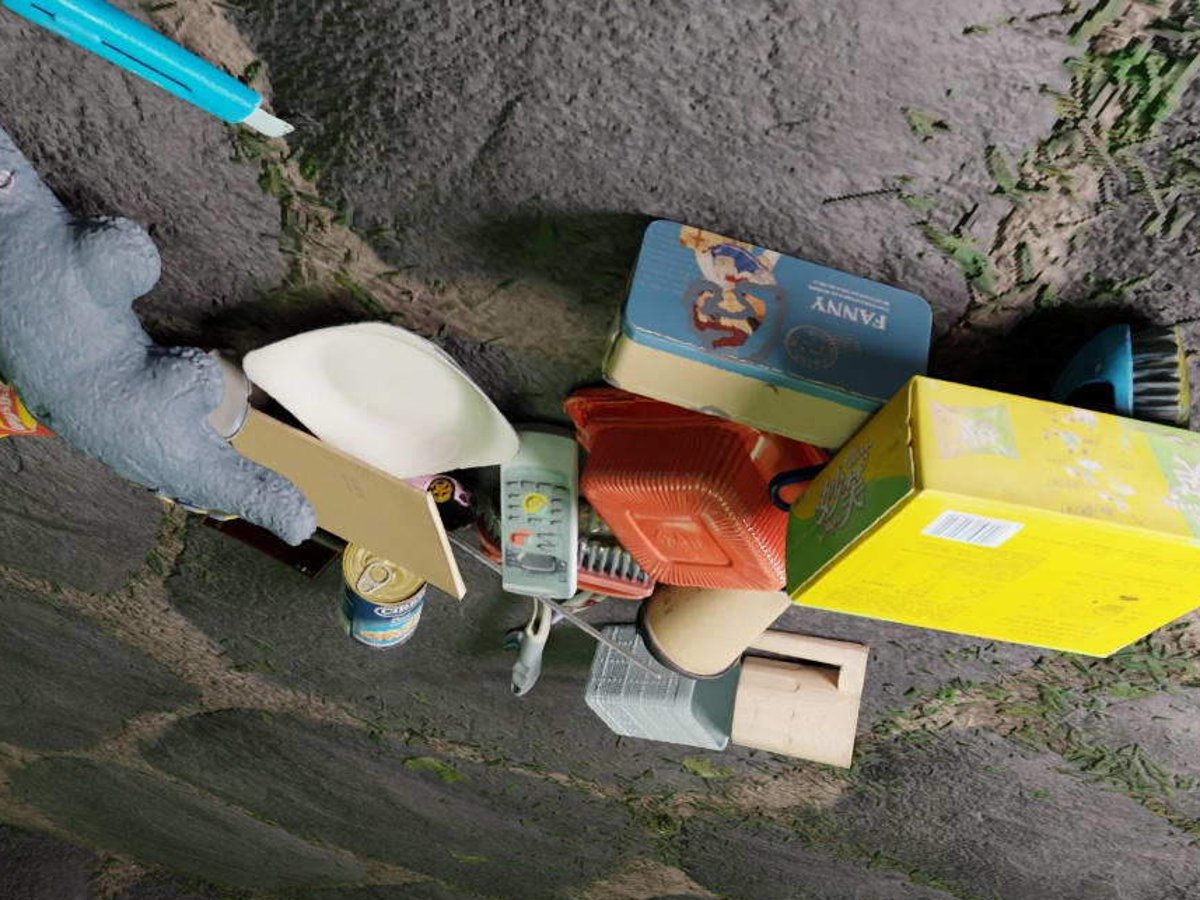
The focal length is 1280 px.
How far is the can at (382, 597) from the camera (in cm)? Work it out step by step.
Edge pixels: (367, 550), (367, 647)
Physical size across the view: about 8.5 cm
Size in the image = 647 - 550 = 97 px
Depth = focal length * physical size / size in the image = 1280 * 8.5 / 97 = 112.2 cm
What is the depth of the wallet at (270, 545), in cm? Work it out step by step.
Edge pixels: (204, 516), (319, 573)
Physical size across the view: about 11.5 cm
Size in the image = sqrt((319 - 204)^2 + (573 - 516)^2) = 128 px
Depth = focal length * physical size / size in the image = 1280 * 11.5 / 128 = 115.0 cm
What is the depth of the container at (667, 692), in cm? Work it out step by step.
Edge pixels: (589, 672), (734, 701)
Physical size across the view: about 13.3 cm
Size in the image = sqrt((734 - 589)^2 + (701 - 672)^2) = 148 px
Depth = focal length * physical size / size in the image = 1280 * 13.3 / 148 = 115.0 cm
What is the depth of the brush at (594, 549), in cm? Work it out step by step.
Edge pixels: (474, 519), (654, 584)
Physical size across the view: about 14.8 cm
Size in the image = sqrt((654 - 474)^2 + (584 - 519)^2) = 191 px
Depth = focal length * physical size / size in the image = 1280 * 14.8 / 191 = 99.2 cm
